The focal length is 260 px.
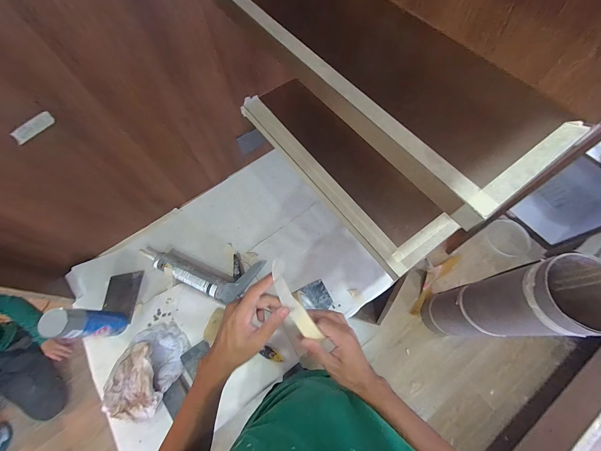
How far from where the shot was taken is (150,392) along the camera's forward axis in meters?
0.671

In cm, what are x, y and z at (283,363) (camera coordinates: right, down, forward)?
(-4.8, 38.3, 72.5)

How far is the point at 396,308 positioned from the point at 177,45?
1.507m

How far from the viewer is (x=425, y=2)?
0.393 meters

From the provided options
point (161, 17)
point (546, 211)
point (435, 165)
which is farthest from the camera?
point (546, 211)

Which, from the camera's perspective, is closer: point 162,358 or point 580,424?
point 162,358

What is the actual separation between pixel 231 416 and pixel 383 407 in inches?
17.91

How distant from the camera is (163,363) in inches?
27.96

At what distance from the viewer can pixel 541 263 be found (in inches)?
30.11

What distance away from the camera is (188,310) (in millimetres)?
769

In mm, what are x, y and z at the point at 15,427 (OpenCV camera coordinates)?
(-1617, 1147, 1485)

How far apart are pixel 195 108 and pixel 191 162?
0.631 ft

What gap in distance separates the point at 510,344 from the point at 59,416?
8.623 feet

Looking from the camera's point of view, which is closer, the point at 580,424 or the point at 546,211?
the point at 580,424

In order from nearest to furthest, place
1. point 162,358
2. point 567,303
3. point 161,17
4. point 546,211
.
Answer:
point 161,17 < point 162,358 < point 567,303 < point 546,211

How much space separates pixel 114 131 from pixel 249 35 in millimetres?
398

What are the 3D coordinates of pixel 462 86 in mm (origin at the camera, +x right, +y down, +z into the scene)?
(295, -253, 476)

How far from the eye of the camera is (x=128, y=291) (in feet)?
2.708

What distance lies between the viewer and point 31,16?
0.404 m

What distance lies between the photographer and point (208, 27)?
1.822 ft

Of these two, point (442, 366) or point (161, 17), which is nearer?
point (161, 17)

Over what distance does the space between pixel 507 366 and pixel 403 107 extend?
157.4cm

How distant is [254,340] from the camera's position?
37.8 centimetres
